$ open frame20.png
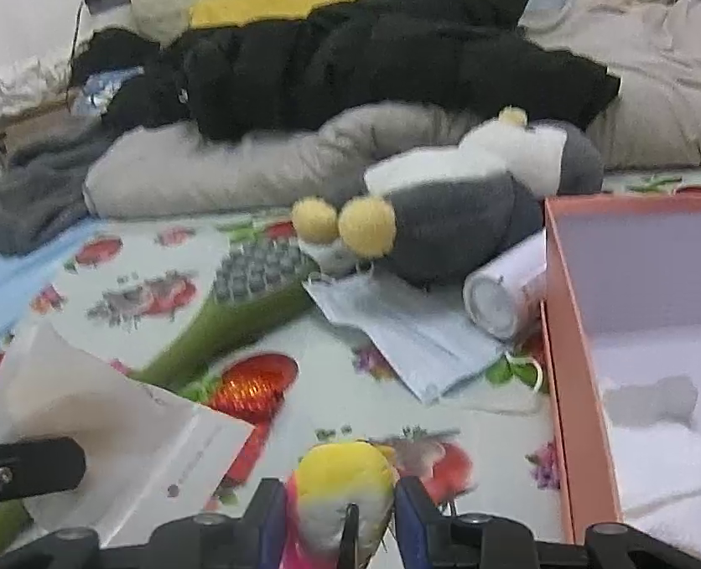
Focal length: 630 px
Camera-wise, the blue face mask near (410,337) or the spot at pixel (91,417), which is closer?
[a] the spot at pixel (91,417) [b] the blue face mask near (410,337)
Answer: a
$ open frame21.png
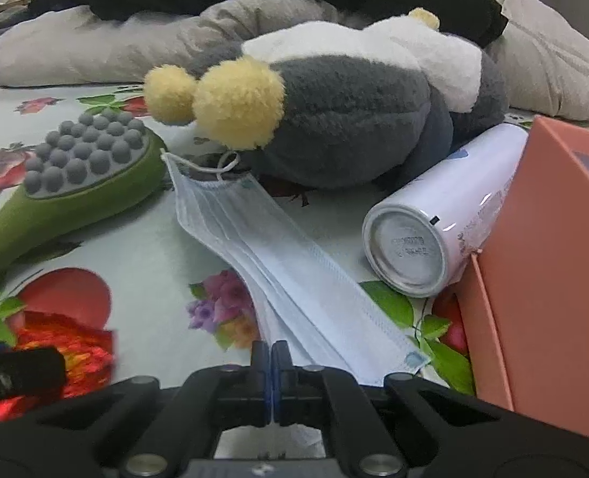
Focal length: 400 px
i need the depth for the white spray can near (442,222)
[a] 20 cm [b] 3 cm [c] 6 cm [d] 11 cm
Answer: a
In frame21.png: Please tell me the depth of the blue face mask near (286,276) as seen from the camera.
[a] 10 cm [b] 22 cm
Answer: b
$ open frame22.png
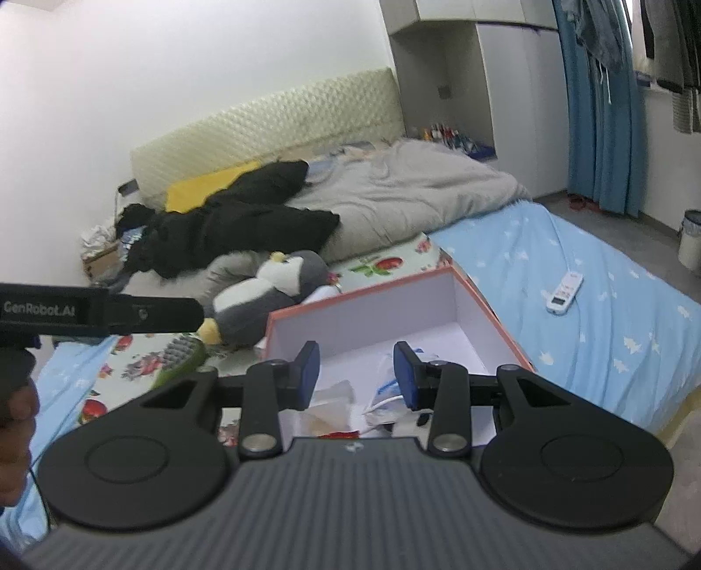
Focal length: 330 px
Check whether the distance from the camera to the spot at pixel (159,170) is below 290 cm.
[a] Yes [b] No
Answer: a
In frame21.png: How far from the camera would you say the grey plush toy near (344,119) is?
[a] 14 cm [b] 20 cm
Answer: b
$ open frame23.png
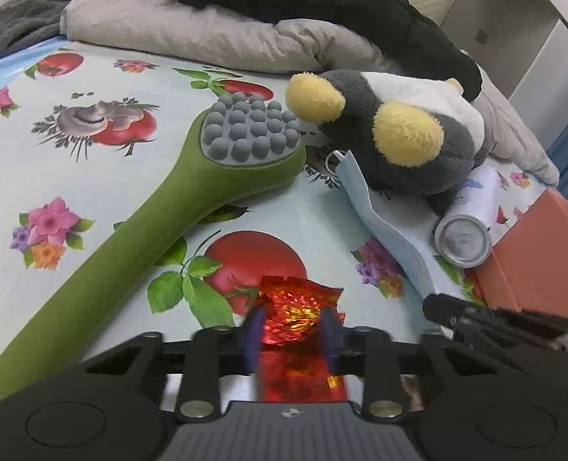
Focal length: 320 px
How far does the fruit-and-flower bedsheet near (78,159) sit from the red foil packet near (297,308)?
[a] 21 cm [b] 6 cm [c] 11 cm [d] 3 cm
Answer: a
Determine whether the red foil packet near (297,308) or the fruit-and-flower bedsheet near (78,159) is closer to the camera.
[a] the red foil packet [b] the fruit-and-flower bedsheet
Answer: a
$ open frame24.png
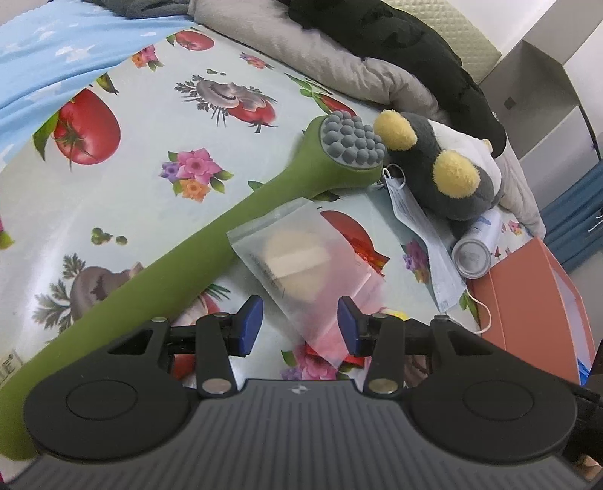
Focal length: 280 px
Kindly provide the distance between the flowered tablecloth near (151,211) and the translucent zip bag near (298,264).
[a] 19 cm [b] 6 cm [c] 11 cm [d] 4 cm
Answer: c
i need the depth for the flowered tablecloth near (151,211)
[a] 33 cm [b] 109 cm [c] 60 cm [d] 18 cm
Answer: d
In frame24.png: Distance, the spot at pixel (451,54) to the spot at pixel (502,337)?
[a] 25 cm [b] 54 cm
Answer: b
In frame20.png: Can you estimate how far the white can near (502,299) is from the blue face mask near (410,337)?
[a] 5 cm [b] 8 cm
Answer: b
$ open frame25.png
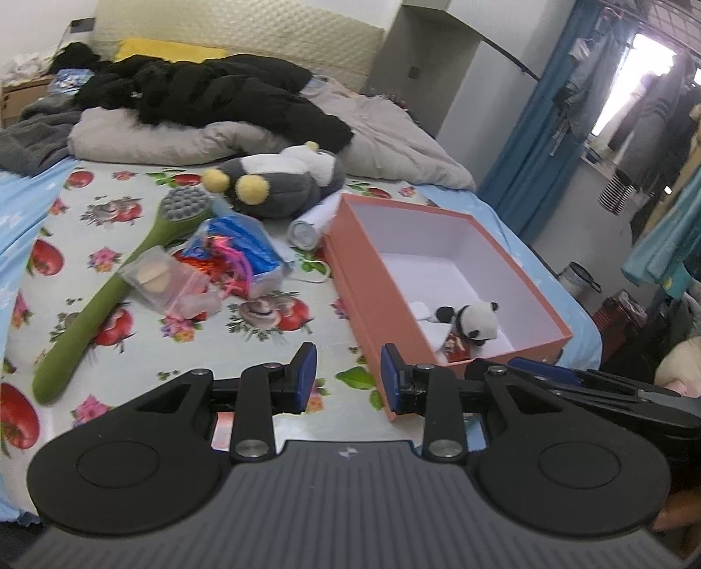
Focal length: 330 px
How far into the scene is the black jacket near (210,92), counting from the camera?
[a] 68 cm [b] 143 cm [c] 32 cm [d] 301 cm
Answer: a
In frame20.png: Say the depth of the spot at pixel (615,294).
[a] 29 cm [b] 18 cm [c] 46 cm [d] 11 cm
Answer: c
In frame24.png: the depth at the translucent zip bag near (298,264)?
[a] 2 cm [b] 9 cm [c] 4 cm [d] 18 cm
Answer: d
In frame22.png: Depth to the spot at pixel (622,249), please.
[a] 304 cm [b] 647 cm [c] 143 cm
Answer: c
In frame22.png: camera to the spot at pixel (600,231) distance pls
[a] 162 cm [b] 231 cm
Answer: a
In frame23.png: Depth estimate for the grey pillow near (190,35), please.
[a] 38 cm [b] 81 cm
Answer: a
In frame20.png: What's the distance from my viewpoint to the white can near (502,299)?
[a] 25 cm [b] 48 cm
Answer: b
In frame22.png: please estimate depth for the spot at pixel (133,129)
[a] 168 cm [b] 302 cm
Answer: a
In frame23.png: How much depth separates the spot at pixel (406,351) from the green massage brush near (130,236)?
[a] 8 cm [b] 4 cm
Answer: a
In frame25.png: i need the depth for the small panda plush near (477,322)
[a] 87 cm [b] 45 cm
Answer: b
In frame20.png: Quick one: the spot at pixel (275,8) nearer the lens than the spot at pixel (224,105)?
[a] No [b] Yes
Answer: a
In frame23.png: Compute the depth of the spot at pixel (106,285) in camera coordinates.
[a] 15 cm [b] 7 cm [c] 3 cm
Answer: a
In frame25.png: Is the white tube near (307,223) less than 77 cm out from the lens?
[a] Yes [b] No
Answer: a
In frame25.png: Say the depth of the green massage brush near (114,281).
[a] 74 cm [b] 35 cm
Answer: b
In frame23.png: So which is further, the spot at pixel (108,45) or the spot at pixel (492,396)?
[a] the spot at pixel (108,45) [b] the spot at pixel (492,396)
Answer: a
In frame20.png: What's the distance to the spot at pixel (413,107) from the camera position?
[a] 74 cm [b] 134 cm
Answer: a
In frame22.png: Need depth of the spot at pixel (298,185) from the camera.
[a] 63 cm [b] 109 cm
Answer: b
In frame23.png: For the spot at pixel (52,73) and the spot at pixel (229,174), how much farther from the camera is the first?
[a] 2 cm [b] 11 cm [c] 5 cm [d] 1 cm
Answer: c
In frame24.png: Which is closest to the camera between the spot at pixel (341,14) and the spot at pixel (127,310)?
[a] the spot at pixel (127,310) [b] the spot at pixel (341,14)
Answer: a
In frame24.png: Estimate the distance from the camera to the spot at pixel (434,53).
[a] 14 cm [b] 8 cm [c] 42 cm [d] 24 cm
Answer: c
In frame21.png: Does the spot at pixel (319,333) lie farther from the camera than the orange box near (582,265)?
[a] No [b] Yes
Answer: b
